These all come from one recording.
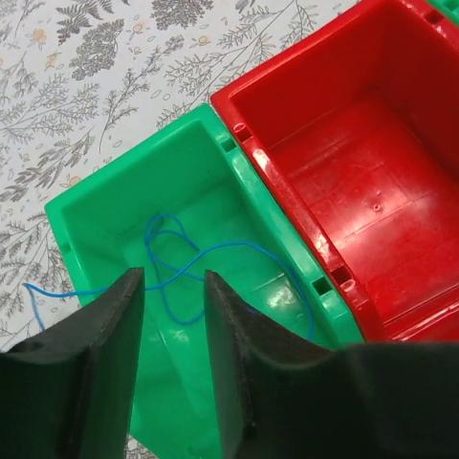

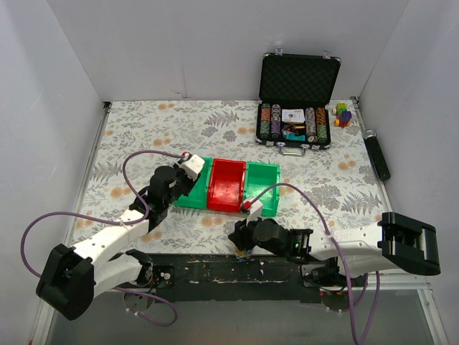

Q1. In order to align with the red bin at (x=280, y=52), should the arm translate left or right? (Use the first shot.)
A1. right

